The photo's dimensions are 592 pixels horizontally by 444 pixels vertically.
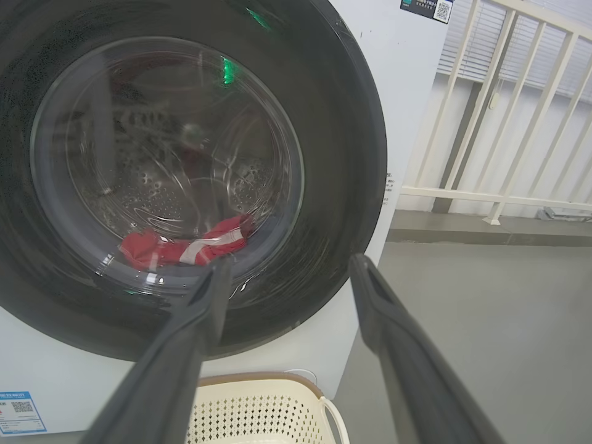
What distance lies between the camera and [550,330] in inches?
40.03

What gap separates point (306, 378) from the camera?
22.07 inches

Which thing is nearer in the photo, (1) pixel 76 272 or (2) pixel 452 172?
(1) pixel 76 272

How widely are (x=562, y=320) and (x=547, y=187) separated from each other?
1129 mm

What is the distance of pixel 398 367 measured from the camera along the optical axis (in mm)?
66

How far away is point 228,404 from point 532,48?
1.81 m

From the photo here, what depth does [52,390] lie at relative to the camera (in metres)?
0.43

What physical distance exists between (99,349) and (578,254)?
2.40 m

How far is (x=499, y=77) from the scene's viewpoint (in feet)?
4.76

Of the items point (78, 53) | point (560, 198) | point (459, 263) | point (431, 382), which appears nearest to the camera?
point (431, 382)

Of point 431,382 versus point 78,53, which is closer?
point 431,382

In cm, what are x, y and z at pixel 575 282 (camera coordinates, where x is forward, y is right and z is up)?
(140.0, 133.8, -28.9)

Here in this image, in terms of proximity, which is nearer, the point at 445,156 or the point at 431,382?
the point at 431,382

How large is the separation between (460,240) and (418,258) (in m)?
0.41

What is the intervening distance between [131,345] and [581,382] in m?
1.15

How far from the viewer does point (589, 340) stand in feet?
3.25

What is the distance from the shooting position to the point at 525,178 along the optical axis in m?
1.78

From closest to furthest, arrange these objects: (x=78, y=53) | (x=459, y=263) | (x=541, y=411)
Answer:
(x=78, y=53) → (x=541, y=411) → (x=459, y=263)

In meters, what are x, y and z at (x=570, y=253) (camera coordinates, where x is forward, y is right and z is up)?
(1.745, 1.622, -0.187)

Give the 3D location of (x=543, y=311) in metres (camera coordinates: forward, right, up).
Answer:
(1.122, 0.948, -0.343)

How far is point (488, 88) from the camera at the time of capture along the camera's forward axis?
1.48m

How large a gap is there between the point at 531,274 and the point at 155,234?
165.7cm

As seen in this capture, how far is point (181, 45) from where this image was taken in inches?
11.67
